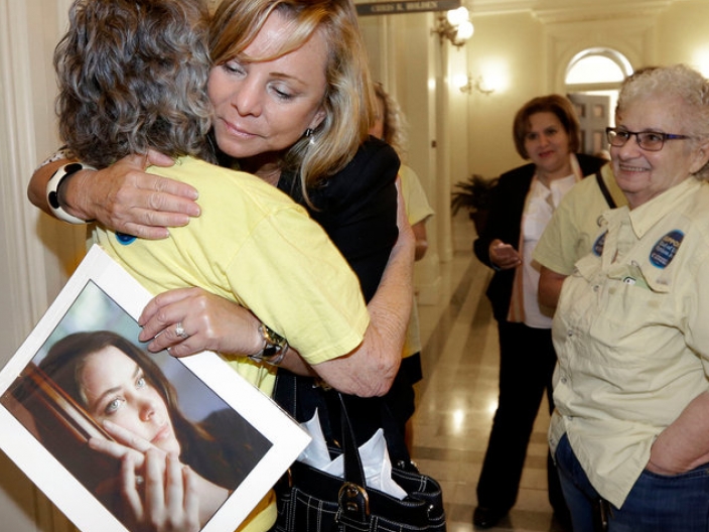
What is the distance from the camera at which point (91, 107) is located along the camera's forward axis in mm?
1074

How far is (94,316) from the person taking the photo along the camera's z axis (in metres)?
1.04

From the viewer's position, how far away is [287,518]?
47.6 inches

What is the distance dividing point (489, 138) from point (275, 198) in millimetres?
14406

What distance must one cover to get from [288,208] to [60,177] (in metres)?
0.51

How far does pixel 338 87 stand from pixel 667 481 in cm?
111

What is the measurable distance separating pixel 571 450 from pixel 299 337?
115 centimetres

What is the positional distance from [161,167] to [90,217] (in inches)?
7.5

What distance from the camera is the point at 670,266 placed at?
1640 millimetres

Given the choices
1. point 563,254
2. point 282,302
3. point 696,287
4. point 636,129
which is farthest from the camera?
point 563,254

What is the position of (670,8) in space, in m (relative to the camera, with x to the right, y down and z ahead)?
(5.62, -4.60, 13.88)

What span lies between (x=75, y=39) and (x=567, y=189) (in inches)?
112

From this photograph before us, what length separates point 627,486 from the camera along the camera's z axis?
168 centimetres

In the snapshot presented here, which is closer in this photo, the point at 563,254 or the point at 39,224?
the point at 39,224

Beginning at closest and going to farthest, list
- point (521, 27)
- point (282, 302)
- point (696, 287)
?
1. point (282, 302)
2. point (696, 287)
3. point (521, 27)

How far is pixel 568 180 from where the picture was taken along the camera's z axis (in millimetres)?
3552

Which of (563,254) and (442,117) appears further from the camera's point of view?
(442,117)

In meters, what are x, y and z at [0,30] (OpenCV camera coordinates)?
(-0.92, -0.61, 1.88)

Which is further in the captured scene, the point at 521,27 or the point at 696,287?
the point at 521,27

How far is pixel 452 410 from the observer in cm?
517

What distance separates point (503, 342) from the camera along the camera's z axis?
11.3ft

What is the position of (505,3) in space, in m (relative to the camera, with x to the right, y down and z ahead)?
(2.83, -4.97, 14.45)

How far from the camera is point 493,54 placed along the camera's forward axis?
14702 mm
